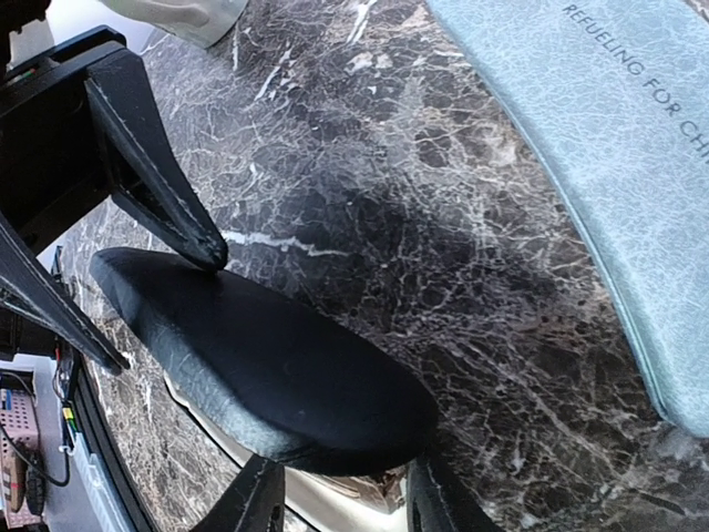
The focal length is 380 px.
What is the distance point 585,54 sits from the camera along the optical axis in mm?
75

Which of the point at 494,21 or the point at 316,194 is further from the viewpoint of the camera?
the point at 316,194

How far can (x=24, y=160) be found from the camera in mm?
93

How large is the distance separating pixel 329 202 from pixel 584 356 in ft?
0.39

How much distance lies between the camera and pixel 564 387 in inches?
3.79

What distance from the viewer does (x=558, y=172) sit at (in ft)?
0.27

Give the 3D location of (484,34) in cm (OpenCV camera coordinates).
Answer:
(4.2, -6.9, 9.3)

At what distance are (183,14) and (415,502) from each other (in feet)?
1.07

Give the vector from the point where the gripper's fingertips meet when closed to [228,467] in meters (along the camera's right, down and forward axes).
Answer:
(-0.061, 0.053, 0.081)

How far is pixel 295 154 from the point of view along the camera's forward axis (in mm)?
185

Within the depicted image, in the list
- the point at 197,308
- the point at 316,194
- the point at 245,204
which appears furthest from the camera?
the point at 245,204

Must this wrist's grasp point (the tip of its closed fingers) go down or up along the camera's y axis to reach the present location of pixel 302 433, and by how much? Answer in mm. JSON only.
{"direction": "up", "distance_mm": 24}

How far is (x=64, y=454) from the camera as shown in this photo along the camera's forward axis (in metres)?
0.35

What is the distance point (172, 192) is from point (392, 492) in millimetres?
115

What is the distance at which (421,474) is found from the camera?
8.1 centimetres

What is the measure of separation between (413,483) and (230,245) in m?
0.16

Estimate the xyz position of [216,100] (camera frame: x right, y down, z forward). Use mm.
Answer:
(-94, -123, 252)

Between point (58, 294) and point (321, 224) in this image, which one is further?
point (321, 224)

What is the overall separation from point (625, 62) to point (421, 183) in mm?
85

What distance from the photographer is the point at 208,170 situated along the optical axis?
0.24 metres

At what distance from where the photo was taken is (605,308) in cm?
9.3

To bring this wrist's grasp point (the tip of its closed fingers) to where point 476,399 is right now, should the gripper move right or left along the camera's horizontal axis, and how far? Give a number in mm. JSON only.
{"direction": "right", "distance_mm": 42}

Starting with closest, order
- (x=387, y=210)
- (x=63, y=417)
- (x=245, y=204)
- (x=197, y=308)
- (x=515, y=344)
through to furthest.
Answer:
(x=197, y=308)
(x=515, y=344)
(x=387, y=210)
(x=245, y=204)
(x=63, y=417)

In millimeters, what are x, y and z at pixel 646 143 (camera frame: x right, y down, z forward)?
(69, -28, 64)

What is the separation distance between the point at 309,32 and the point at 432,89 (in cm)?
10.8

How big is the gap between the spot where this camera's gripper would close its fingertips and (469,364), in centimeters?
5.0

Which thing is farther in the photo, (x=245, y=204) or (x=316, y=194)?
(x=245, y=204)
